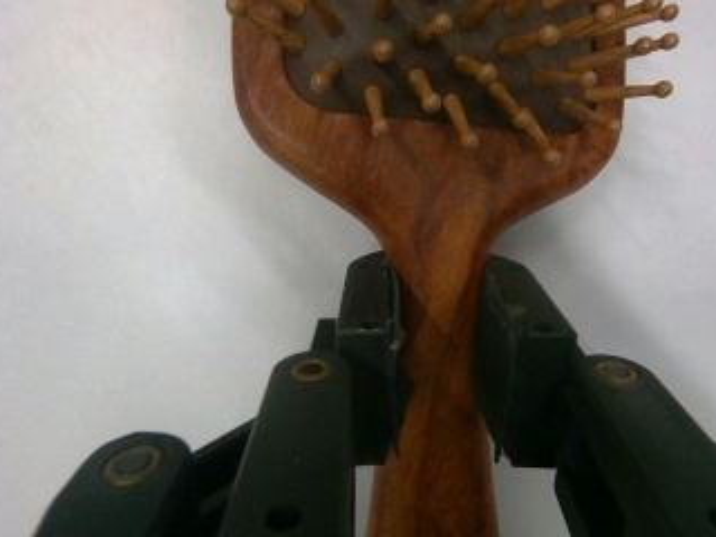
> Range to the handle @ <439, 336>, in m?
about 0.08 metres
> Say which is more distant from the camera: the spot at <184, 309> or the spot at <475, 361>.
the spot at <184, 309>
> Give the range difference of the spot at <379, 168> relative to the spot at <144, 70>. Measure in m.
about -0.04 metres
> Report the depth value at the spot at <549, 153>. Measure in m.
about 0.08 metres
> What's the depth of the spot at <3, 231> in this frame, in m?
about 0.12 metres
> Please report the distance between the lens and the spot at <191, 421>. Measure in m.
about 0.12 metres
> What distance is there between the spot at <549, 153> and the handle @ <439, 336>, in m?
about 0.04 metres
